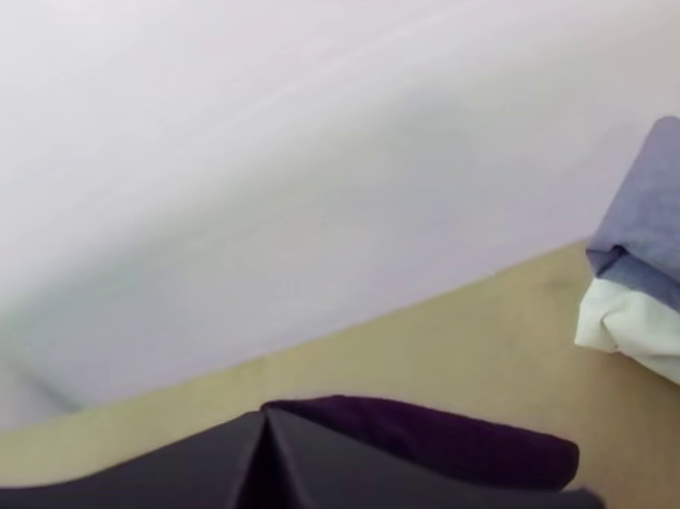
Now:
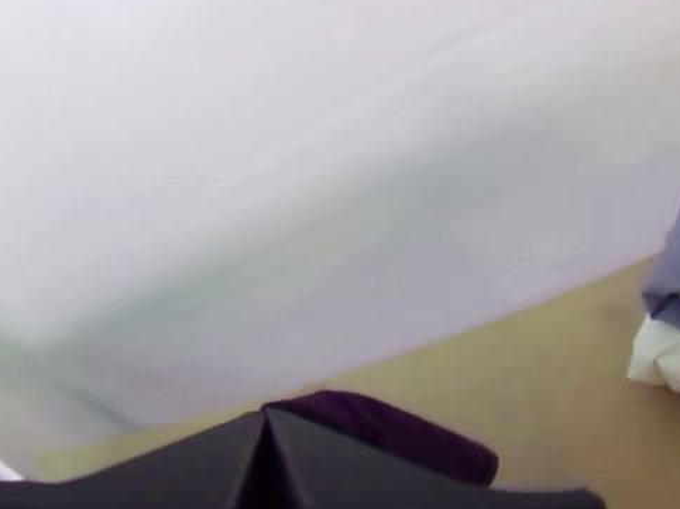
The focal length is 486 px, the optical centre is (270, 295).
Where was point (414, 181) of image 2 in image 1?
[358, 152]
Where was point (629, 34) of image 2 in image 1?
[580, 11]
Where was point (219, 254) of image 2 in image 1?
[163, 225]
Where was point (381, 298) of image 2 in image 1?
[326, 275]
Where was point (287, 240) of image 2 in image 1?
[230, 211]
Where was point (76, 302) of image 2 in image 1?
[24, 274]
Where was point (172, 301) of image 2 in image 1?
[117, 274]
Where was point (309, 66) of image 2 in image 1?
[255, 34]
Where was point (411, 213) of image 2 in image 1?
[355, 186]
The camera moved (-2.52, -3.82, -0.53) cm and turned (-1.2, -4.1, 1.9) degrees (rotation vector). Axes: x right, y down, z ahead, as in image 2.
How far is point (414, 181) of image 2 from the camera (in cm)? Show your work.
Same point in image 1: (358, 152)
Lens distortion: too large to triangulate
Depth by eye ≈ 42.2 cm
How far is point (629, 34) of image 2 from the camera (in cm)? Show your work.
Same point in image 1: (580, 11)
Lens distortion: too large to triangulate
Depth by eye ≈ 27.9 cm
